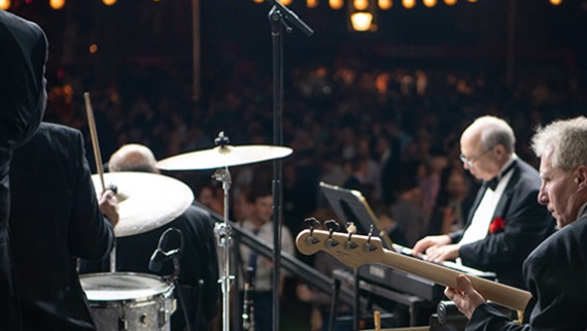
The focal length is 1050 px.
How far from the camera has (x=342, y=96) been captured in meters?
16.0

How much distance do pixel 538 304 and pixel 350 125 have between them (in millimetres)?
8366

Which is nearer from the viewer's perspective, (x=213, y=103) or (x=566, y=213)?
(x=566, y=213)

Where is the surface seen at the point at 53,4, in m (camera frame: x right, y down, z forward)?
(-3.02, -2.02, 13.37)

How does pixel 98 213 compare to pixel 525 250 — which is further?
pixel 525 250

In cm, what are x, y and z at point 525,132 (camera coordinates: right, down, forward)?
(268, -38, 1205)

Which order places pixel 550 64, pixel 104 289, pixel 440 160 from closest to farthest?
1. pixel 104 289
2. pixel 440 160
3. pixel 550 64

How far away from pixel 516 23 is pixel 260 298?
20790 millimetres

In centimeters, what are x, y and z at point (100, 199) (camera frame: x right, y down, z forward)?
(-60, 11, 333)

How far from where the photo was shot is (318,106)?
13.7 metres

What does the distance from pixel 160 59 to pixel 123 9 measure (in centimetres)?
164

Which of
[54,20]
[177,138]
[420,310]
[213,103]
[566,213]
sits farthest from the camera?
[54,20]

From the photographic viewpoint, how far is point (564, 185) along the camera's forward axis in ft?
8.71

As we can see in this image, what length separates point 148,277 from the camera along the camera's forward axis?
370cm

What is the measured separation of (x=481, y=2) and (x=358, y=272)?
21446mm

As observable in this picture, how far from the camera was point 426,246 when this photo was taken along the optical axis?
16.2 ft

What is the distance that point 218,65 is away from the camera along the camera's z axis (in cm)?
2280

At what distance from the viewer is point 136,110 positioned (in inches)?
455

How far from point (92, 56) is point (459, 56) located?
10.0 metres

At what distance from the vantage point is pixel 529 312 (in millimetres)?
2559

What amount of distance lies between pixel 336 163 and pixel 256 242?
3605mm

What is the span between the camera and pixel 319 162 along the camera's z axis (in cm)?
884

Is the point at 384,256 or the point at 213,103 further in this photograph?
the point at 213,103
